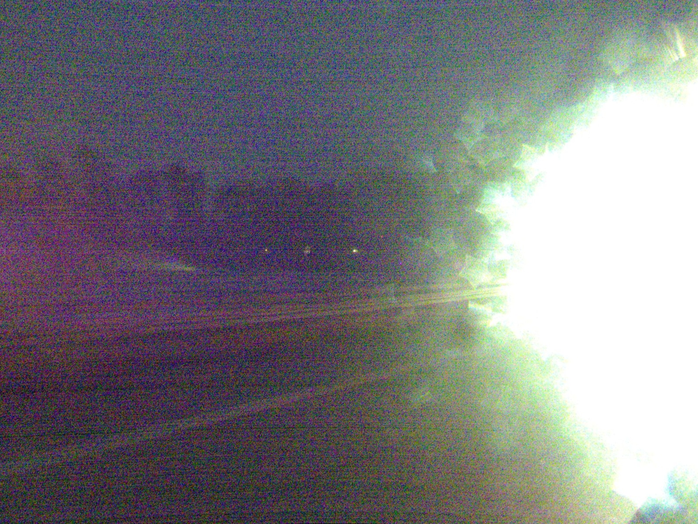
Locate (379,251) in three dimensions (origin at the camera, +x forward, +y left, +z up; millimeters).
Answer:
(19739, -1418, 474)

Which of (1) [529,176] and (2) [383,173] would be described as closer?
(2) [383,173]

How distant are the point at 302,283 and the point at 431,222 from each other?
43.8 meters

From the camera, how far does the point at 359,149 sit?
2.27m

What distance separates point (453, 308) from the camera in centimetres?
1210

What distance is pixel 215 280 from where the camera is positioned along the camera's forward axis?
61.6 m

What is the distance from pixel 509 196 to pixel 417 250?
8714mm

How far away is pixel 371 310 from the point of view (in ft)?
35.8

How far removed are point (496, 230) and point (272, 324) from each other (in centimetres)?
2187

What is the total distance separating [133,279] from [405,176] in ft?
162

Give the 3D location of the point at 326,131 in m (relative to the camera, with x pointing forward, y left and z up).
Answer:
(1.81, 0.09, 0.53)

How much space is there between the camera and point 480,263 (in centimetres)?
2433

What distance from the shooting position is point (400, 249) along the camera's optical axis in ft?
65.4

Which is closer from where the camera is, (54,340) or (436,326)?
(54,340)

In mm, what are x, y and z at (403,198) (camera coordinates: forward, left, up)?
(19815, -2503, 2815)

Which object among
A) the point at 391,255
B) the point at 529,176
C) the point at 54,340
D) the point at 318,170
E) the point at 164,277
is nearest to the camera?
the point at 318,170

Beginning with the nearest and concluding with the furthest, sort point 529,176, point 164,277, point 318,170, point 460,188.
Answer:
1. point 318,170
2. point 529,176
3. point 460,188
4. point 164,277

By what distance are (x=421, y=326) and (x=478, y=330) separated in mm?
1524

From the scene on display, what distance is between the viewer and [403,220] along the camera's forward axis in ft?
65.5

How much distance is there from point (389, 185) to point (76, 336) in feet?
54.9

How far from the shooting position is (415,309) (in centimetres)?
1110

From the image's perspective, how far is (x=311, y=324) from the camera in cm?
896

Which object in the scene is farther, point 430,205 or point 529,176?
point 529,176
